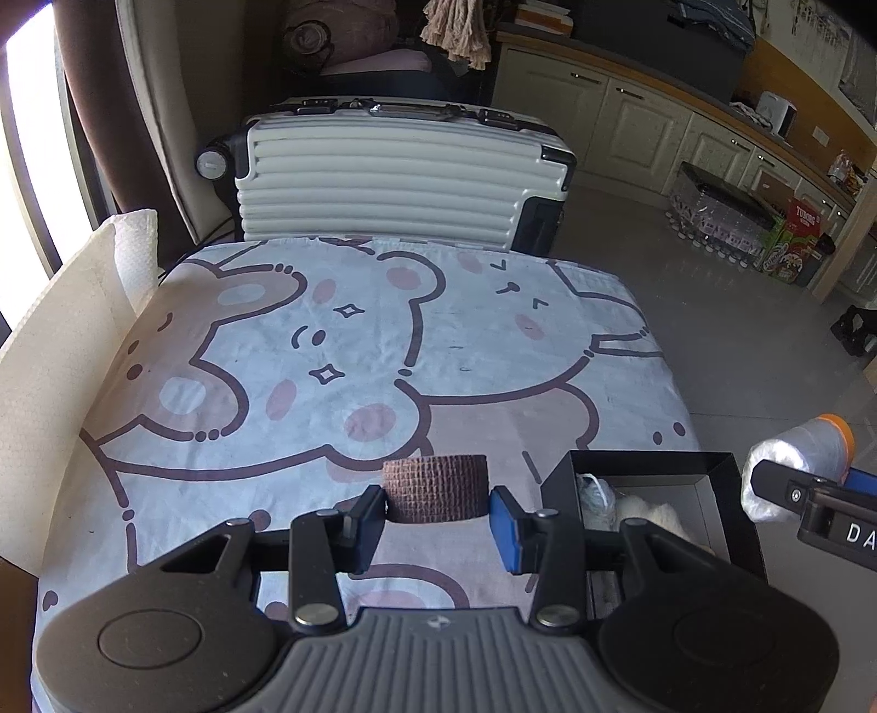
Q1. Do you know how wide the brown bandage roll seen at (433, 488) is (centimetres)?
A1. 2.4 centimetres

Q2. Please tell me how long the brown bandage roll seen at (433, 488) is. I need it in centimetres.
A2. 3.7 centimetres

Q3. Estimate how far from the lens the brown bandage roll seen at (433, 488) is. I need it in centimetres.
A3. 14.1 centimetres

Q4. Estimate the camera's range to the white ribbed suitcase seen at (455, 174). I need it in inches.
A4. 19.7 inches

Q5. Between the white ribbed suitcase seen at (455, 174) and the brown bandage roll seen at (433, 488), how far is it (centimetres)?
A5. 49.4 centimetres

